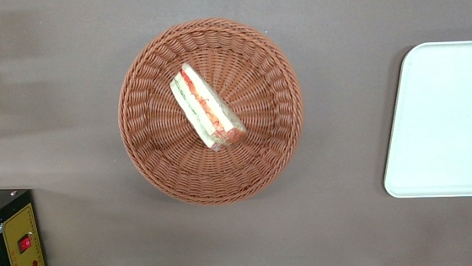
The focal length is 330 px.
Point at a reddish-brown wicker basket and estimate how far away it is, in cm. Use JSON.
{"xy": [248, 71], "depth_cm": 53.1}
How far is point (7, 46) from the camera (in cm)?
54.3
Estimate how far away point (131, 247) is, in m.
0.66
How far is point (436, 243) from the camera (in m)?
0.64
